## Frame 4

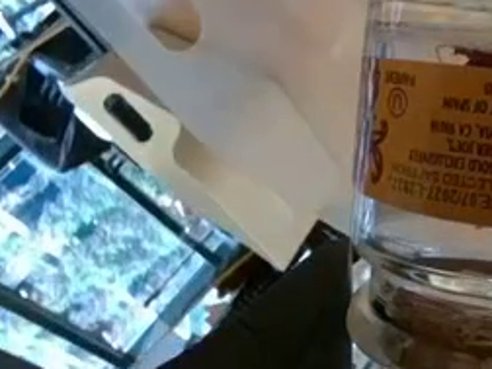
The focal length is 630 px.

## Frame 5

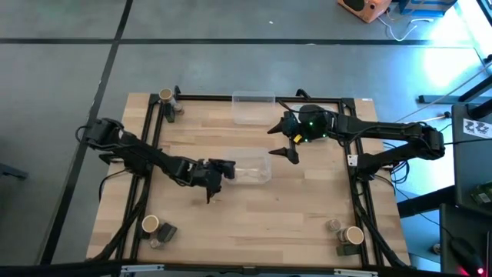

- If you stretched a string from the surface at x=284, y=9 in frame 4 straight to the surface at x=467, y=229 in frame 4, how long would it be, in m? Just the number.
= 0.225
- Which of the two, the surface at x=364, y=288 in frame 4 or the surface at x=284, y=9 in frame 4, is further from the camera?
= surface at x=284, y=9 in frame 4
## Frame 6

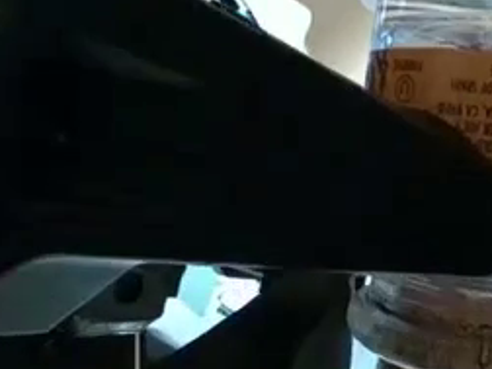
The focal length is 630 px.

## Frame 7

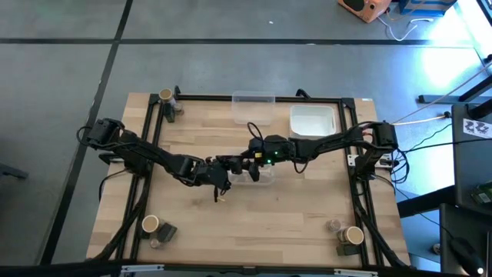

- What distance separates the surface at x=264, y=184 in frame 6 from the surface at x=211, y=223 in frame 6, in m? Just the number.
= 0.008
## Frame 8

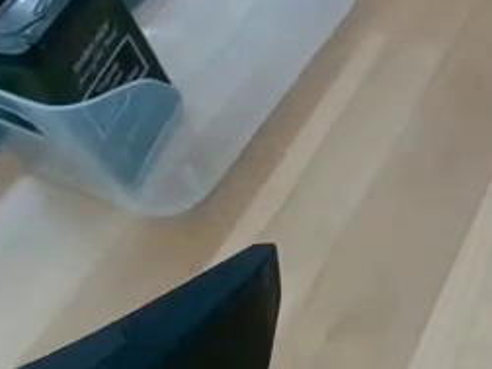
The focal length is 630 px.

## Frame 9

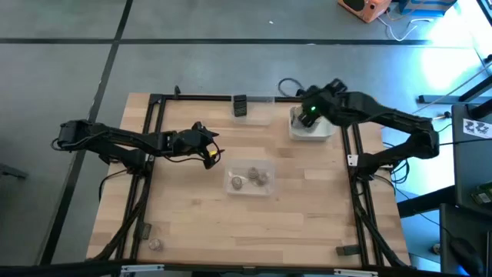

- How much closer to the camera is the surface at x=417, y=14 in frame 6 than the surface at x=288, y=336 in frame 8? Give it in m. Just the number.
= 0.164
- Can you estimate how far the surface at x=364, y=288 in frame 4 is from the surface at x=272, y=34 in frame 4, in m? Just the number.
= 0.238
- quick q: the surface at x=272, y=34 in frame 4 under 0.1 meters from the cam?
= No
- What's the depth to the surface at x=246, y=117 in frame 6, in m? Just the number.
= 0.081
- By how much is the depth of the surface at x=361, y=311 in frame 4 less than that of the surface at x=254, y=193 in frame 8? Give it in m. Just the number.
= 0.205
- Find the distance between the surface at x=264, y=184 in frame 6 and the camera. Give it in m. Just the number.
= 0.080
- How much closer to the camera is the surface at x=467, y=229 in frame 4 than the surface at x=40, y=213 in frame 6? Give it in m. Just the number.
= 0.022
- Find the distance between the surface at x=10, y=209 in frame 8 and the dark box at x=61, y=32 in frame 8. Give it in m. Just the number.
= 0.103
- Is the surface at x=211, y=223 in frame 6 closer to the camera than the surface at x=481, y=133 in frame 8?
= Yes
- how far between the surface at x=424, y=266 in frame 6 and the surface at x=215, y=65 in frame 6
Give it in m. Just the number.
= 0.036
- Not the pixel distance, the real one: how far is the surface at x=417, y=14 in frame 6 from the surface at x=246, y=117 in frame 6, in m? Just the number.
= 0.026
